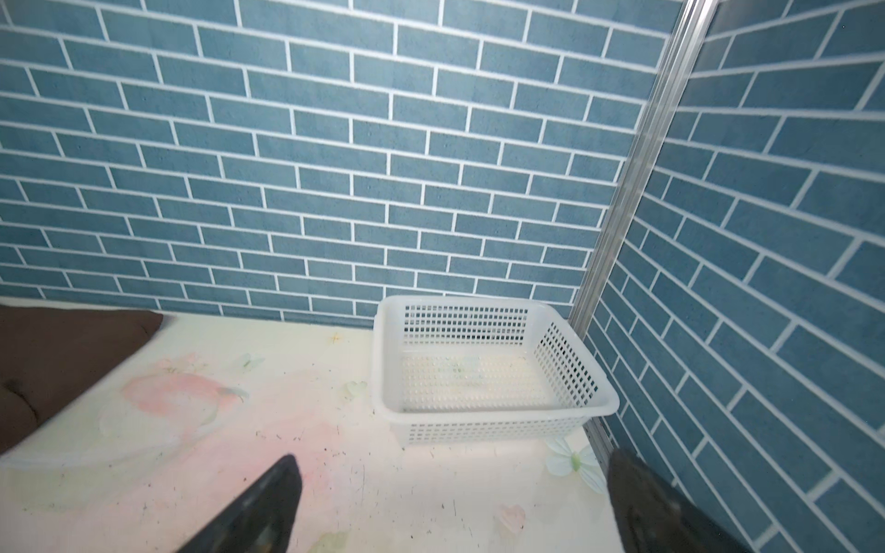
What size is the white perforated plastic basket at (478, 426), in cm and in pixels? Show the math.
Physical span ~ 35.4 cm
Edges: (371, 373), (593, 358)
Span in the image = sqrt((593 - 371)**2 + (373 - 358)**2) = 223 px
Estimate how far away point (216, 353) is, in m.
0.556
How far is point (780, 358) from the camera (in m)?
0.316
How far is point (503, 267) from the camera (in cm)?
64.2
